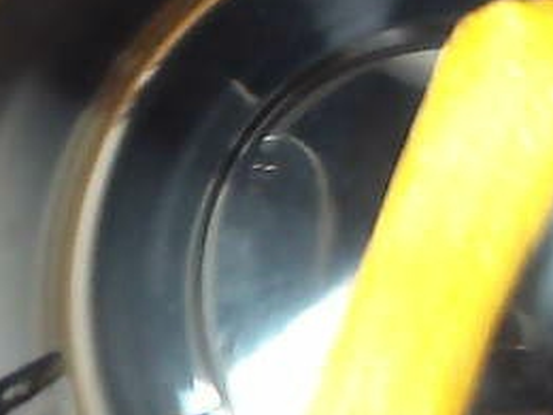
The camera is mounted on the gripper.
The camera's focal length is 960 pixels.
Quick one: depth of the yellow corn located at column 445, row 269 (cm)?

20.0

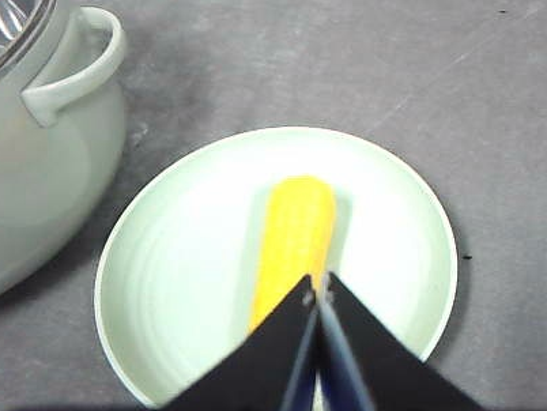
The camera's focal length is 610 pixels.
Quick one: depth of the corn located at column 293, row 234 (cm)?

33.7

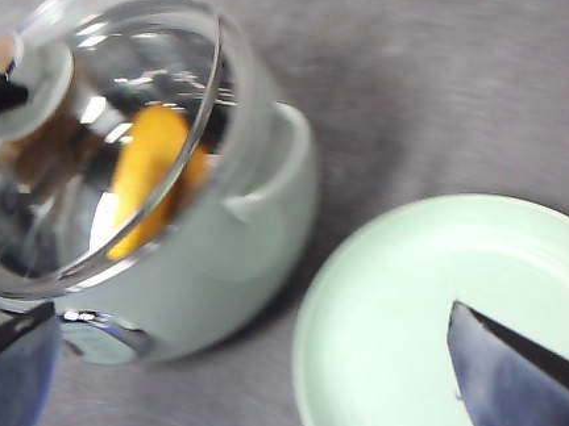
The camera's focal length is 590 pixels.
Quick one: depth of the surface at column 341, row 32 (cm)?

54.1

